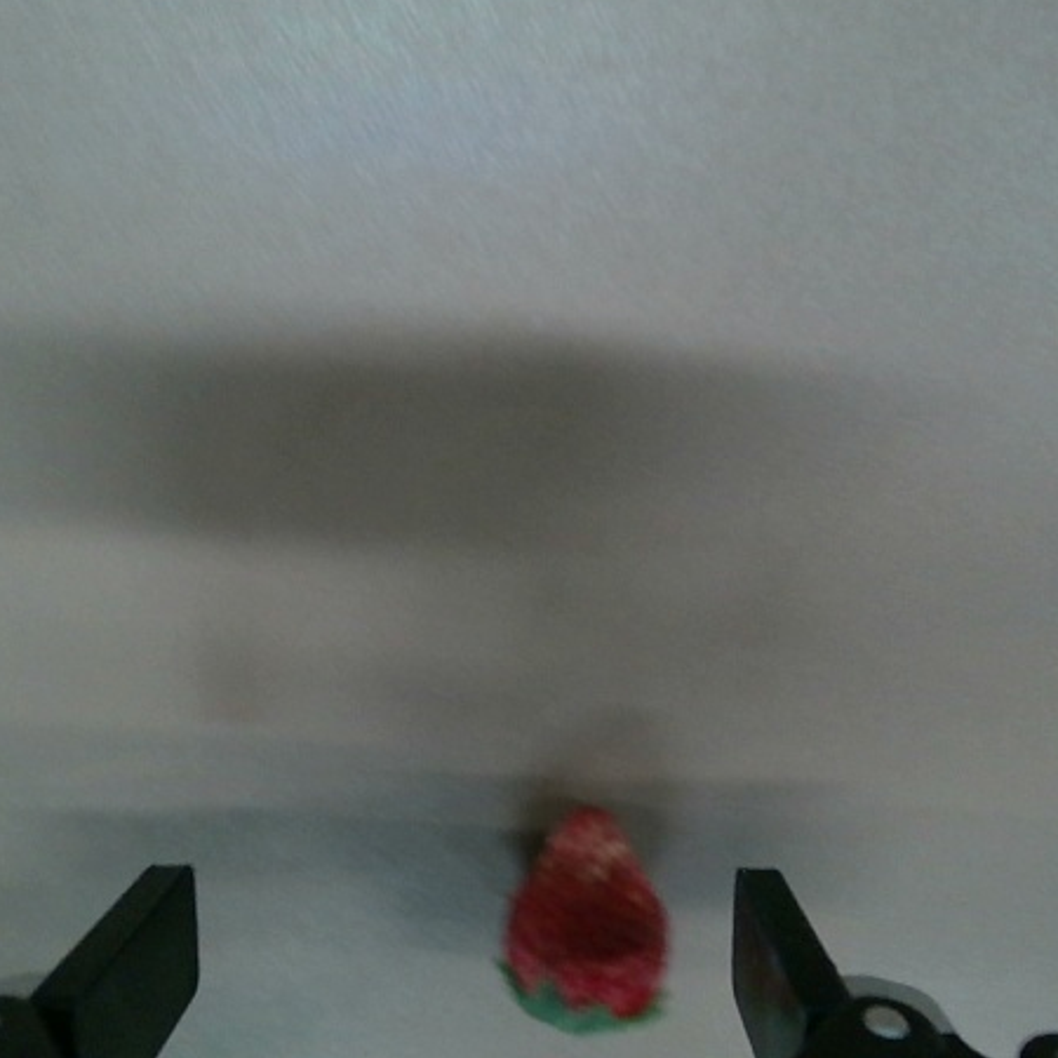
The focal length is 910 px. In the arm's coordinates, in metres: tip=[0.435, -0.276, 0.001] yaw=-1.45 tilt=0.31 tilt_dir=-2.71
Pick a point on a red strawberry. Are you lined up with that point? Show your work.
Red strawberry: pixel (588, 922)
Where the gripper would land: (465, 863)
Error right in the image ≈ 0.020 m
Error up in the image ≈ 0.002 m
Image right, in the arm's axes = (cos(yaw), sin(yaw)) = (cos(-1.45), sin(-1.45)) = (0.121, -0.993)
Image up, in the arm's axes = (-sin(yaw), cos(yaw)) = (0.993, 0.121)
Move = error right * image right + error up * image up = 0.020 * (0.121, -0.993) + 0.002 * (0.993, 0.121) = (0.004, -0.020) m
Goal = tip + move = (0.435, -0.276) + (0.004, -0.020) = (0.439, -0.296) m
Length of the move = sqrt(0.004^2 + (-0.020)^2) = 0.02040 m
Lined up (within 0.02 m)? 0.02040 >= 0.02, so no
